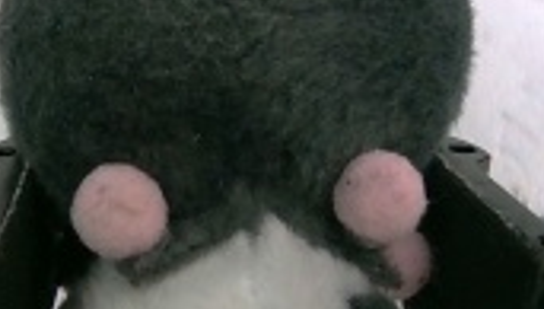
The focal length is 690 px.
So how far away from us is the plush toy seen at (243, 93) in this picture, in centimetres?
7.0 centimetres.
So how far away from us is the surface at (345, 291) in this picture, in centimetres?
7.9 centimetres.
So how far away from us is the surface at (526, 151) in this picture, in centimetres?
22.5 centimetres.
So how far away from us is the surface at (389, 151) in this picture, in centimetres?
7.7 centimetres.
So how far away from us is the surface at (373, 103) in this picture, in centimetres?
7.4 centimetres.
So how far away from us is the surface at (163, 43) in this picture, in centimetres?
6.8 centimetres.
